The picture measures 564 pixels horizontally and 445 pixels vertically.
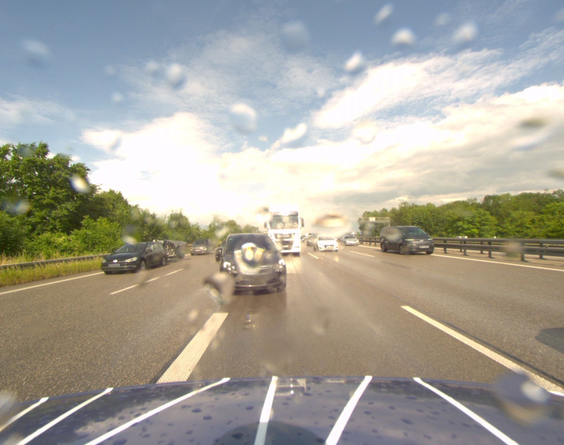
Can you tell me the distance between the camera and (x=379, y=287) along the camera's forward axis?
822cm

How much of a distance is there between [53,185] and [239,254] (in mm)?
22560

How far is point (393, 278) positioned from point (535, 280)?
413cm

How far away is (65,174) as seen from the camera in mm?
22280

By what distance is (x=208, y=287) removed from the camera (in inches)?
353

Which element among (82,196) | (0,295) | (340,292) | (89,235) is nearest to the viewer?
(340,292)

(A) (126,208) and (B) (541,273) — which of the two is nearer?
(B) (541,273)

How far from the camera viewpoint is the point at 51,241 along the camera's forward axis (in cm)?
1754

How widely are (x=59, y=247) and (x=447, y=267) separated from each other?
22435mm

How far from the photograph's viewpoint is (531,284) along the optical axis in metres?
8.01

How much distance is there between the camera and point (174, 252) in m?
17.2

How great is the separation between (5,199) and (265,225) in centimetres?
2125

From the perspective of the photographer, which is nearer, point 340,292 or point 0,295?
point 340,292

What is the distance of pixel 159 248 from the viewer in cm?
1533

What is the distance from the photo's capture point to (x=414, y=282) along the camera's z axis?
8.76 metres

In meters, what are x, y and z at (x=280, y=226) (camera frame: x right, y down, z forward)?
(-0.14, 0.38, 22.78)

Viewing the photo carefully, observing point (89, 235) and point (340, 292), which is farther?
point (89, 235)

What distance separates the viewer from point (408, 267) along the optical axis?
12.6 m

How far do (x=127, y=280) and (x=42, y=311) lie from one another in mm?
4715

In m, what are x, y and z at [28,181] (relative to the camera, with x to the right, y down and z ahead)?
(-18.97, -3.02, 20.42)

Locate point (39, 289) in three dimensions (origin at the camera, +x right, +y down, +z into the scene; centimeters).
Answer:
(-871, 242, 956)

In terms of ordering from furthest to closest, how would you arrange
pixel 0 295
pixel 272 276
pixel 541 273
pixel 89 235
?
pixel 89 235
pixel 541 273
pixel 0 295
pixel 272 276

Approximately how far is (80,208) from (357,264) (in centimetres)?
2871
